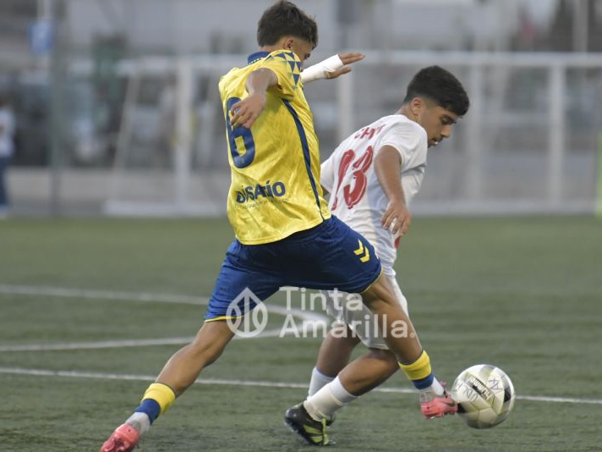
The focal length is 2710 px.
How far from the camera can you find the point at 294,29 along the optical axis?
1185 cm

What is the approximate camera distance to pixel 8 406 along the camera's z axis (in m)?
14.4

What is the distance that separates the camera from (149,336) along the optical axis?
20047mm

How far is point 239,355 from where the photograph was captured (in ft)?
60.0

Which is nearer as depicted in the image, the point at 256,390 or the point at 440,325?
the point at 256,390

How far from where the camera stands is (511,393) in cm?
1272

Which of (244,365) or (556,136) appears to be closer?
(244,365)

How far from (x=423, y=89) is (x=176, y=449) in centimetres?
213

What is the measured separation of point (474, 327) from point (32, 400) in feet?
21.7

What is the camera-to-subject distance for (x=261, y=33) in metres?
12.0

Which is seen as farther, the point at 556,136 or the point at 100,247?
the point at 556,136

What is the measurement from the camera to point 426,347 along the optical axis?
61.4 ft

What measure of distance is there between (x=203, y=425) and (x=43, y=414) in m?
0.95

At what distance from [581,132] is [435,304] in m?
30.6

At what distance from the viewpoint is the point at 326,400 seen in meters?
12.7

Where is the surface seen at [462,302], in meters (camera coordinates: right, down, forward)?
(1.44, 0.68, 24.25)

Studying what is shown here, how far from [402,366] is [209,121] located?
133ft

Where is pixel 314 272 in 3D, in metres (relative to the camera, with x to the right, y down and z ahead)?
(0.06, 0.20, 11.80)

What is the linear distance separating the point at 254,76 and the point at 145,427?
1521 mm

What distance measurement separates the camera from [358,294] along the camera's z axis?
12.2 meters

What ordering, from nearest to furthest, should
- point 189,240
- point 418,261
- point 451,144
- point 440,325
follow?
point 440,325 < point 418,261 < point 189,240 < point 451,144

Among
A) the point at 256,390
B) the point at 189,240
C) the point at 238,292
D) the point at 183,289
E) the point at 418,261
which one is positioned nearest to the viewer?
the point at 238,292

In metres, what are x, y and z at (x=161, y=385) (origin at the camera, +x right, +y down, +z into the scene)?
(-0.59, 0.67, 11.48)
